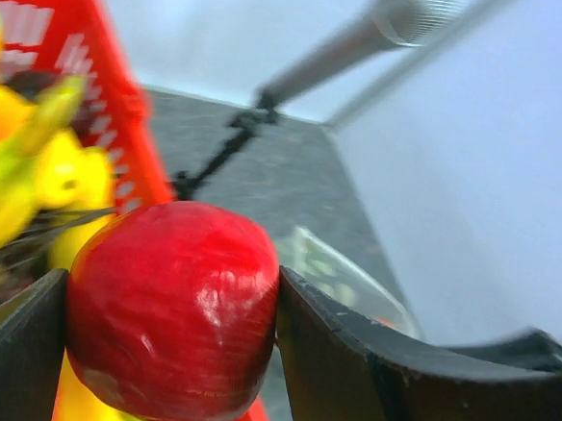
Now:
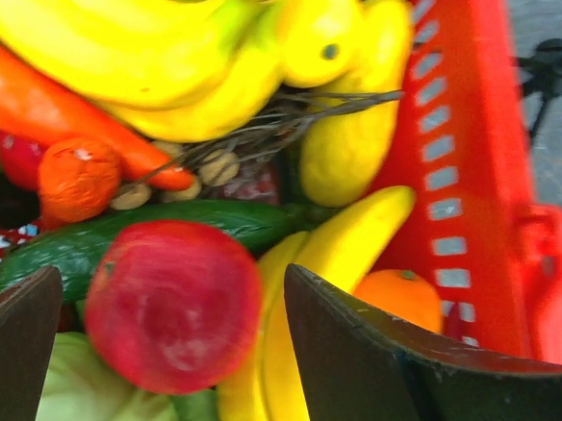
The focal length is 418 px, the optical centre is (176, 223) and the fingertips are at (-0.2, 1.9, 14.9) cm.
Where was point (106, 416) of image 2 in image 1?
out of view
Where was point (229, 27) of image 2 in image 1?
[3, 170]
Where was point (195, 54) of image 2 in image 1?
out of view
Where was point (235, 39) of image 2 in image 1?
[7, 179]
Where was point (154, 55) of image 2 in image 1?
out of view
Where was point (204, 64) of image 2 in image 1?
out of view
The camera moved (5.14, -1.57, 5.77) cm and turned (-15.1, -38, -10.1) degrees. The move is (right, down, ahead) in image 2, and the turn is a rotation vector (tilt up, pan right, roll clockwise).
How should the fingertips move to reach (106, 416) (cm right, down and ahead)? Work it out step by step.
In image 1: out of view, so can't triangulate
Depth ~ 16.5 cm
Right of the camera = (x - centre x) * depth / focal length = (106 - 176) * 16.5 / 418 = -2.8 cm
Down from the camera = (y - centre y) * depth / focal length = (416 - 223) * 16.5 / 418 = 7.6 cm
Offset = (right, down, depth) - fingertips = (-2.8, 7.6, 16.5) - (-0.2, 1.9, 14.9) = (-2.6, 5.7, 1.6) cm
Between the fingers? no
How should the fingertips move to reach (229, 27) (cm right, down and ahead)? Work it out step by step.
In image 1: (3, 170)
Lens distortion: small
With the camera's turn undone = (3, 170) rotated by (15.1, 38, 10.1) degrees = (314, 46)
Shift in x = 314 - 229 = 85 px
Pixels from centre = 314 - 176 = 138 px
Depth = (focal length * move right - pixels from centre * move ahead) / shift = (418 * 5.14 - 138 * 5.77) / 85 = (2148.52 - 796.26) / 85 = 1352.26 / 85 = 15.9 cm
Right of the camera = (x - centre x) * depth / focal length = (229 - 176) * 15.9 / 418 = 2.0 cm
Down from the camera = (y - centre y) * depth / focal length = (27 - 223) * 15.9 / 418 = -7.5 cm
Offset = (right, down, depth) - fingertips = (2.0, -7.5, 15.9) - (-0.2, 1.9, 14.9) = (2.2, -9.4, 1.0) cm
Between the fingers? no
